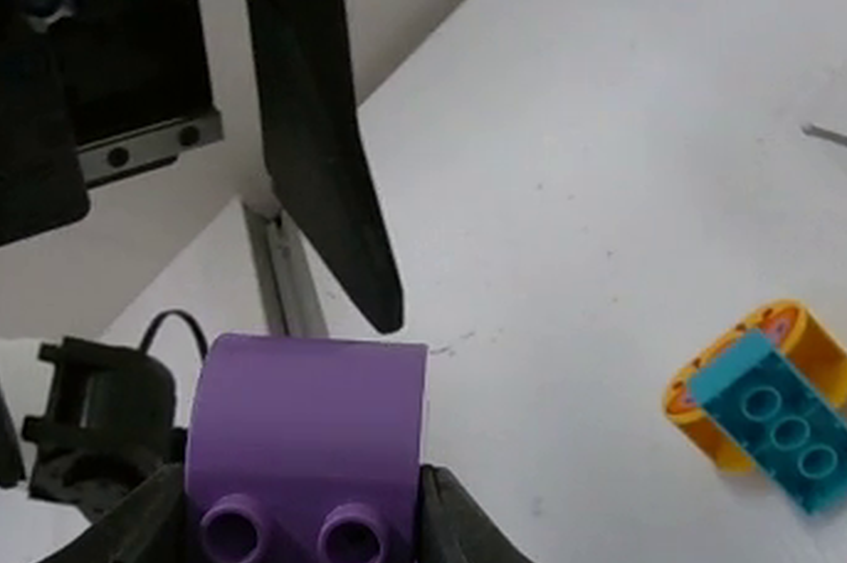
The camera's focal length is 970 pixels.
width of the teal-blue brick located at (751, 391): 3 centimetres
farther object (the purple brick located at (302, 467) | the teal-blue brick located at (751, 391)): the teal-blue brick
